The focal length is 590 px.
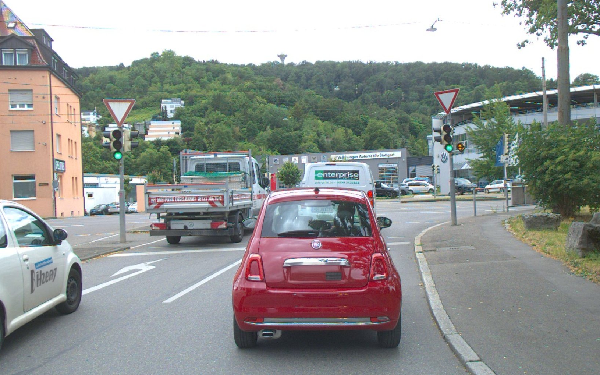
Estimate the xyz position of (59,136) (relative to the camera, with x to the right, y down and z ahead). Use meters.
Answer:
(-21.22, -4.26, 52.76)

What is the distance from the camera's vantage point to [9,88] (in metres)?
48.5

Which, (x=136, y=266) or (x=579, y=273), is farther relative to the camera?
(x=136, y=266)

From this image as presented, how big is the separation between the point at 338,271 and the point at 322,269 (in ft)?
0.49

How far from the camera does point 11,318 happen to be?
5.65 metres

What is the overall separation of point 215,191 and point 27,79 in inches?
1540

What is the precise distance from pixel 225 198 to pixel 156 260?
240cm

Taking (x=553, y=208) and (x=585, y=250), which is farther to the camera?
(x=553, y=208)

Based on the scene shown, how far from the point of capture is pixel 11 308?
5622mm

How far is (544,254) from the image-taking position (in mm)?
10563

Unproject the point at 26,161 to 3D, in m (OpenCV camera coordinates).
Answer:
(-22.23, -2.04, 48.70)

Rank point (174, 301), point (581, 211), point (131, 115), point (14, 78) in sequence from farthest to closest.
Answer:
point (14, 78) → point (581, 211) → point (131, 115) → point (174, 301)

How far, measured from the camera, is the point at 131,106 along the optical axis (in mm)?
16705

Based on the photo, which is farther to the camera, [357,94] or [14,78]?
[14,78]

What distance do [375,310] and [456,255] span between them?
21.5ft

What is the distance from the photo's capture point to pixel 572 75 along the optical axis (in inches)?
737

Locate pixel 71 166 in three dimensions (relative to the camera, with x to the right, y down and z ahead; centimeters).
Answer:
(-2162, -188, 5663)

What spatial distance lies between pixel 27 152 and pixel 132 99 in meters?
36.8

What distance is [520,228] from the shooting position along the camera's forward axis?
48.1 ft

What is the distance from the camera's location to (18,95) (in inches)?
1922

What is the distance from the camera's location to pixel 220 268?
11.1 metres

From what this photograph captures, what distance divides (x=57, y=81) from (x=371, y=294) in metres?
52.7

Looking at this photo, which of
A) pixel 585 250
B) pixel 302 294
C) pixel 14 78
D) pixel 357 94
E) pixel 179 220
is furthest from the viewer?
pixel 14 78
